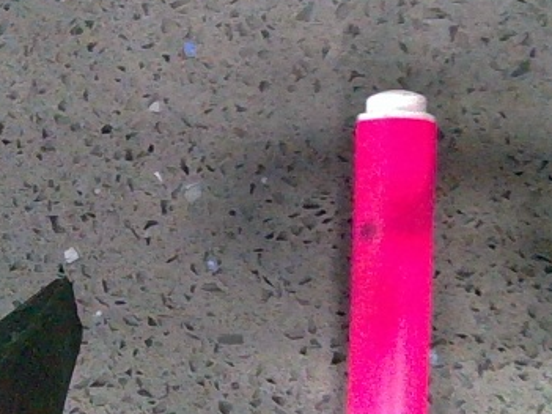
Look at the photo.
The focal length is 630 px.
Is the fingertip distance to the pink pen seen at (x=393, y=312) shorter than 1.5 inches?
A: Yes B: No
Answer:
A
